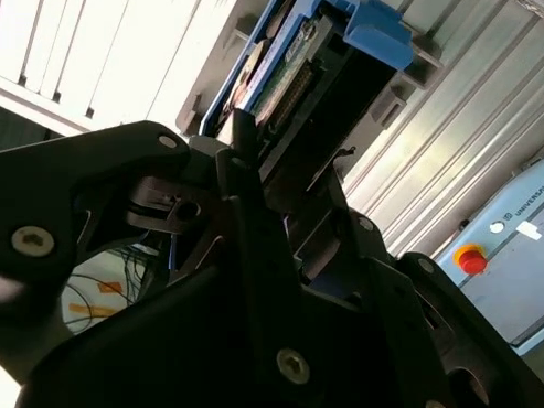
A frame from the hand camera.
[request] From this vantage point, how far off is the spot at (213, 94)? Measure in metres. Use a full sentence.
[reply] The distance from the camera to the spot at (213, 94) is 0.466 metres.
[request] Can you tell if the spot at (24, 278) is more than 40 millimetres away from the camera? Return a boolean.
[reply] true
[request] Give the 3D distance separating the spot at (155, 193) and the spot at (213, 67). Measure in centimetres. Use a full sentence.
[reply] The segment joining the spot at (155, 193) and the spot at (213, 67) has a length of 37.4 centimetres.
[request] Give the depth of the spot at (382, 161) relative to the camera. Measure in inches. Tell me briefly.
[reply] The depth of the spot at (382, 161) is 20.5 inches.
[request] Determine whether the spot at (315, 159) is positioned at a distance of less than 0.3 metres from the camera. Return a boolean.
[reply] true
